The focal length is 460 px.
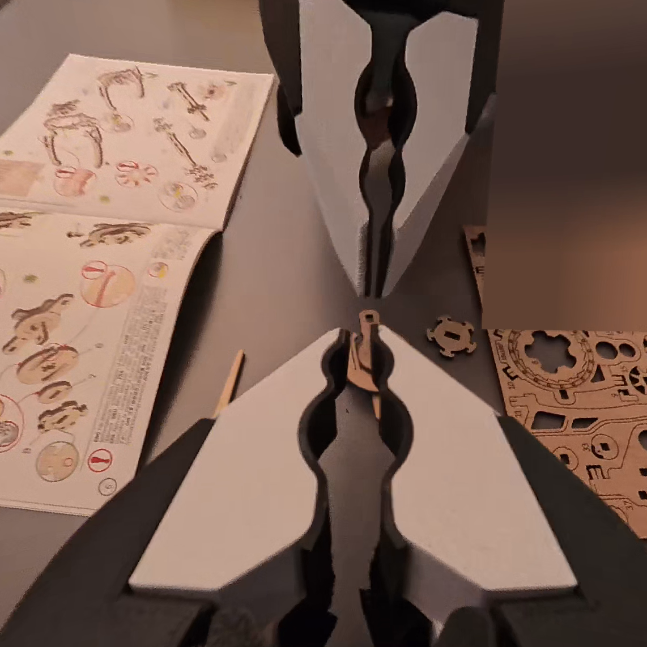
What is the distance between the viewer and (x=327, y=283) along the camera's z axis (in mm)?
232

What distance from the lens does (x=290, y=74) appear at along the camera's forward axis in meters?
0.167

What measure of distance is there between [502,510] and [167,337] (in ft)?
0.524

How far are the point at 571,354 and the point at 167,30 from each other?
1.217ft

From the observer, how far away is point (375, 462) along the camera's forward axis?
17.6cm

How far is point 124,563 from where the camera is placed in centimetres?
6.7

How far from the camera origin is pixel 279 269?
0.238m

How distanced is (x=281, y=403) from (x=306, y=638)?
9.5 cm

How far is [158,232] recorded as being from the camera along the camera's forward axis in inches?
9.22

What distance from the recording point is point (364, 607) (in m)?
0.145

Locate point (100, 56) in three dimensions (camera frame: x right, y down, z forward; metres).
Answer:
(-0.153, -0.182, 0.358)

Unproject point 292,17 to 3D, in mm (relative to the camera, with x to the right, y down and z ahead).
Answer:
(-9, -102, 170)

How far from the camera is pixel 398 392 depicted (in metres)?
0.100

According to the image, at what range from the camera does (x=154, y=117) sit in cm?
31.4

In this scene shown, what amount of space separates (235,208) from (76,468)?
15.4 cm

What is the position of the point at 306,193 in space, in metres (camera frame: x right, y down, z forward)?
(-0.008, -0.072, 0.273)
